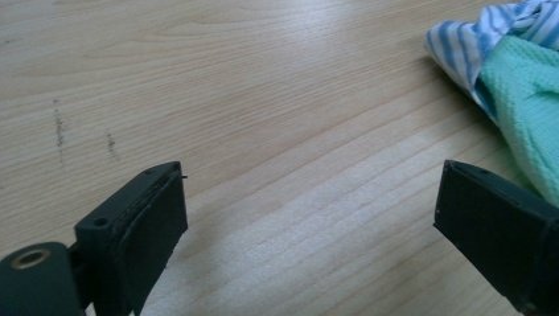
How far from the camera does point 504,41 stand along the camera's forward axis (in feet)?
0.482

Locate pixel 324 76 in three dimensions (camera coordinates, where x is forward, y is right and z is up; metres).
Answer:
(0.153, 0.024, 0.044)

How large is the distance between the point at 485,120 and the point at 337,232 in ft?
0.314

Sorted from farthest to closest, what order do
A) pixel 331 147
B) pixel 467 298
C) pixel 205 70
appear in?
pixel 205 70 → pixel 331 147 → pixel 467 298

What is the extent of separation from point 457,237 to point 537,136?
77 mm

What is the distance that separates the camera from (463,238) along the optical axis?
0.274 feet

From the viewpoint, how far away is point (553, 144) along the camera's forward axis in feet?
0.406

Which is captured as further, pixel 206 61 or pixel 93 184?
pixel 206 61

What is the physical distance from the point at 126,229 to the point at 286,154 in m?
0.079

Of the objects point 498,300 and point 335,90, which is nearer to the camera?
point 498,300

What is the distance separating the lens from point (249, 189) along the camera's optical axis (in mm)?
122

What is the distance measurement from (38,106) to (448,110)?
0.205 metres

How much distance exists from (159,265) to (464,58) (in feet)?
0.506

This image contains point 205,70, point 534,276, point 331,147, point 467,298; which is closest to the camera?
point 534,276

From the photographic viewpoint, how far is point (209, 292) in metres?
0.103

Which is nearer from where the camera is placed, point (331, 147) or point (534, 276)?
point (534, 276)

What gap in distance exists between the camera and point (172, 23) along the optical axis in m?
0.172

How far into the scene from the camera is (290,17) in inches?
6.89

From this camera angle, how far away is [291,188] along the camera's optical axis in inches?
4.82

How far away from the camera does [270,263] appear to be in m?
0.108

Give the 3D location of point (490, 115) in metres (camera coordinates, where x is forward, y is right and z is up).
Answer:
(0.134, 0.099, 0.020)

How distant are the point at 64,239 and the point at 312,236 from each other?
97mm

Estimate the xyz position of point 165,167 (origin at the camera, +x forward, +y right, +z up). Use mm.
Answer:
(84, -33, -3)
